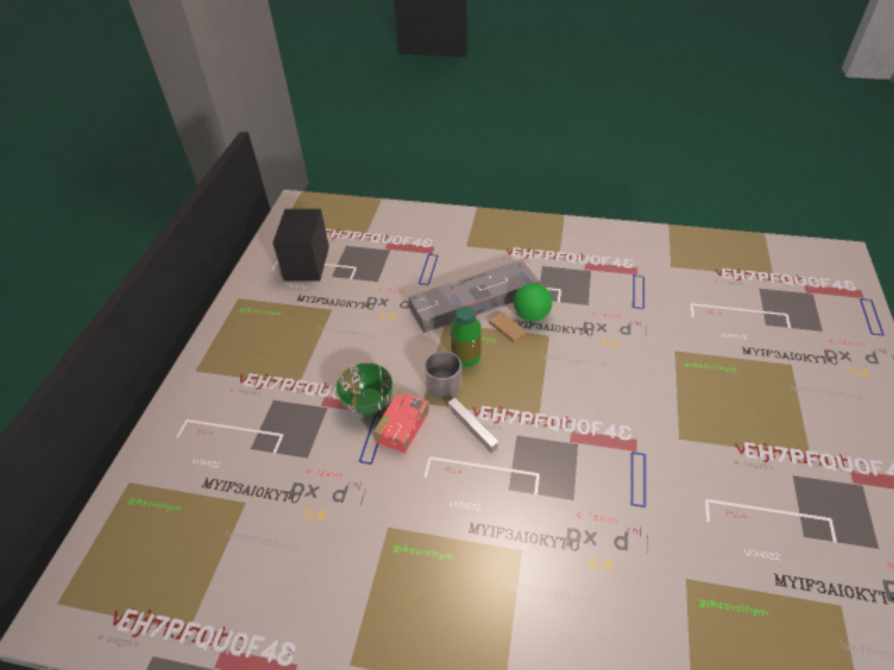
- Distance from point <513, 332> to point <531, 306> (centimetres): 5.5 cm
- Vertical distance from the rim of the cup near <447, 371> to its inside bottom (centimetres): 4.4 cm
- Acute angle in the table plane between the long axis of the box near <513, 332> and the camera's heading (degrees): 37°
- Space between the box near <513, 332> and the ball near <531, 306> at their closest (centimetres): 1.3 cm
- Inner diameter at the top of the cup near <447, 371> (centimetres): 5.4 cm
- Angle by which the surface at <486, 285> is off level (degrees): 0°
